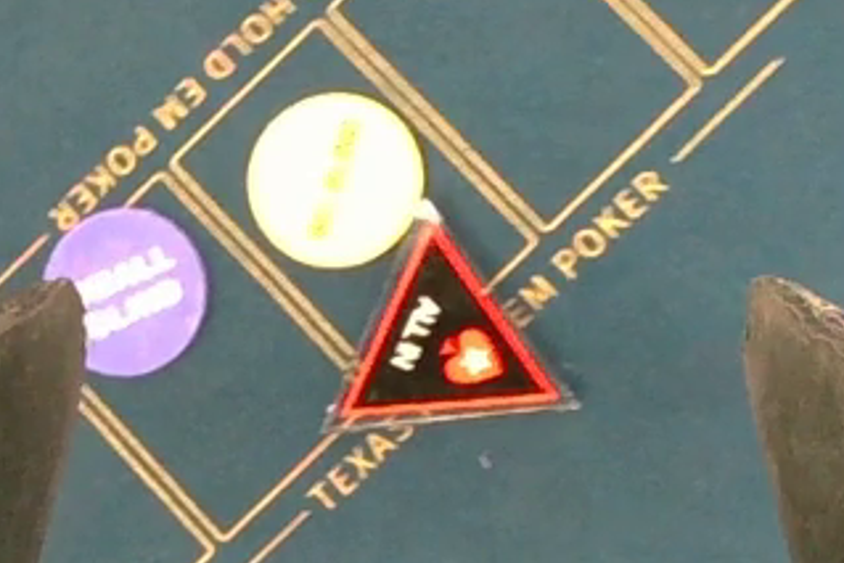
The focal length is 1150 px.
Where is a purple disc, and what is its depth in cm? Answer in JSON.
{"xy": [128, 257], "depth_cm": 32.7}
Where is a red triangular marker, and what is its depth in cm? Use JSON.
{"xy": [448, 363], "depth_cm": 31.5}
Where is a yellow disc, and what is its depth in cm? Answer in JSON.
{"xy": [337, 175], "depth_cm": 32.3}
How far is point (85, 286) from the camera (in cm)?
32.6
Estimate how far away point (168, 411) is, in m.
0.327
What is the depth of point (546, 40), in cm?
32.4
